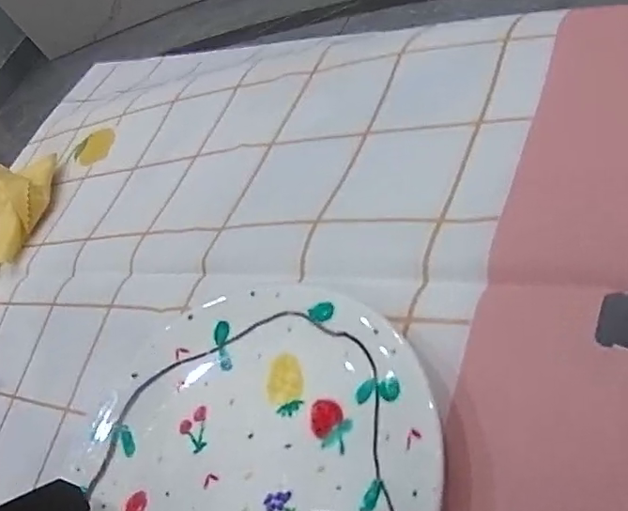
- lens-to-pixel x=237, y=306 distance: 0.22 meters.
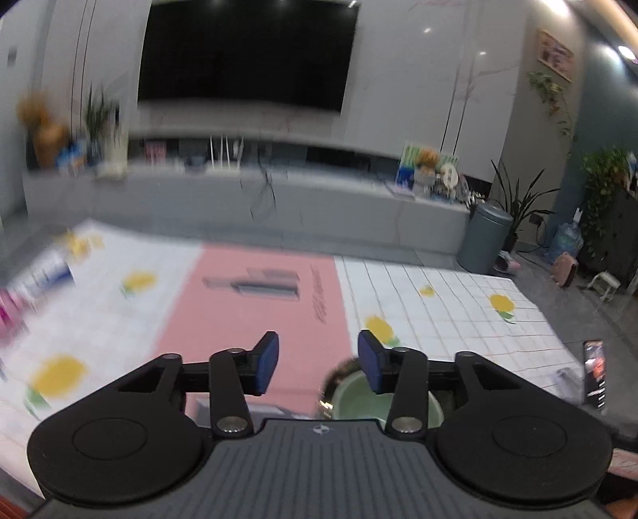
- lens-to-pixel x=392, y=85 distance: 1.42 meters.
